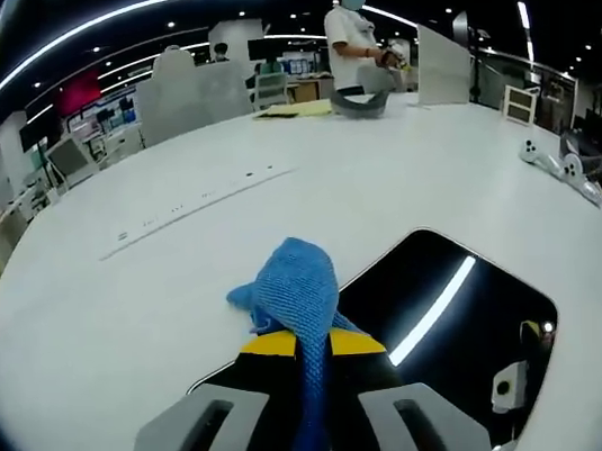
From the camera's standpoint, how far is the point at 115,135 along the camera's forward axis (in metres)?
1.726

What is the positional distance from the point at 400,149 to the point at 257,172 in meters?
0.248

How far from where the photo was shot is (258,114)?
2.676 feet

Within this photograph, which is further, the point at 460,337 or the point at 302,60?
the point at 302,60

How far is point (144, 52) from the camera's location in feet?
12.972

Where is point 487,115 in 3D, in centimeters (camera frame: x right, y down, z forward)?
(87.4, -52.0, 76.8)

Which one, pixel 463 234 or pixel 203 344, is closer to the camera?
pixel 203 344

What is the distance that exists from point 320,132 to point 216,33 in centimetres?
615.7

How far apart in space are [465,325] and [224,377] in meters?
0.140

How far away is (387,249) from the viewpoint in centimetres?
18.6

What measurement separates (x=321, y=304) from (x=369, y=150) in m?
0.334

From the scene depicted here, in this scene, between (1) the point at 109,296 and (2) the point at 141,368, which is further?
(1) the point at 109,296

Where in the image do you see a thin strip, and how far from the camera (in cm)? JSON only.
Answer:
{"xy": [197, 212], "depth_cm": 27.0}

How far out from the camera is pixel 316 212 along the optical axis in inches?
9.50

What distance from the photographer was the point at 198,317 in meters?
0.150

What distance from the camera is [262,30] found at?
4.484m

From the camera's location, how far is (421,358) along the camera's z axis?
0.106 metres

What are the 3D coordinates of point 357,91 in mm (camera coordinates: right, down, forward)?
(329, -793, 1221)

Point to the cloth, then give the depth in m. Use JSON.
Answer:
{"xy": [295, 296], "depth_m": 0.115}
